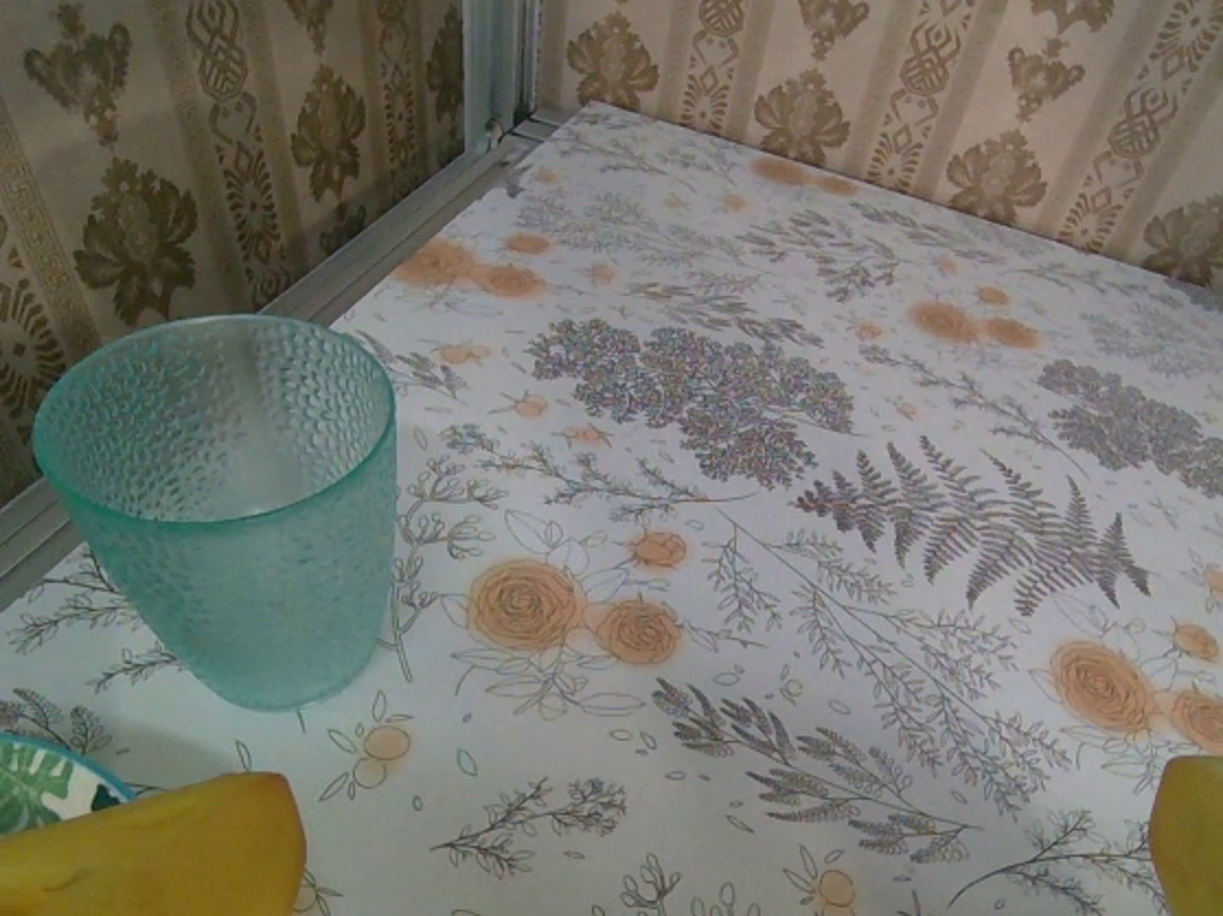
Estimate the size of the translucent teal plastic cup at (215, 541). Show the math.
Actual size ~ 10.2 cm
Opposite edges: (215, 318), (215, 691)
Size in the image = 691 - 318 = 373 px
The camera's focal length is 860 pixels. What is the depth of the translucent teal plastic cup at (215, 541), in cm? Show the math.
Distance from the camera = focal length * actual size / size in the image = 860 * 10.2 / 373 = 23.5 cm
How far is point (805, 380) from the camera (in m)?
0.422
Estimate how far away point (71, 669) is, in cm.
25.2
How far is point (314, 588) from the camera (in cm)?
21.2
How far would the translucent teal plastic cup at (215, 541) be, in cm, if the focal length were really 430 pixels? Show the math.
Distance from the camera = focal length * actual size / size in the image = 430 * 10.2 / 373 = 11.8 cm
